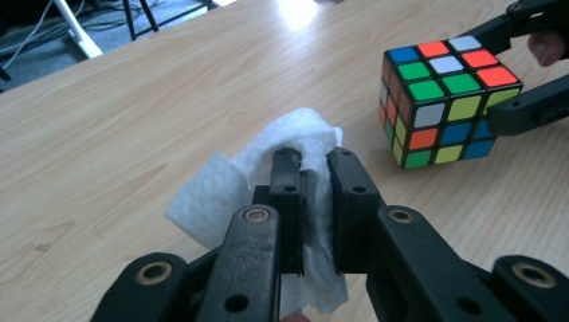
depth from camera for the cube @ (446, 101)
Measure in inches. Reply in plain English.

The cube @ (446, 101) lies at roughly 6.0 inches from the camera.

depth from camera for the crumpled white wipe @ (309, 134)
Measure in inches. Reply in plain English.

The crumpled white wipe @ (309, 134) lies at roughly 3.8 inches from the camera.

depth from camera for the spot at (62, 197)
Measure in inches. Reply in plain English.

The spot at (62, 197) lies at roughly 8.4 inches from the camera.

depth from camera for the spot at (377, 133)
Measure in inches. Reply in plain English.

The spot at (377, 133) lies at roughly 9.7 inches from the camera.

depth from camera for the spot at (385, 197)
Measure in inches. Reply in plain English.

The spot at (385, 197) lies at roughly 8.2 inches from the camera.

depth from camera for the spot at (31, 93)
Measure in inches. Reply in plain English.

The spot at (31, 93) lies at roughly 11.3 inches from the camera.

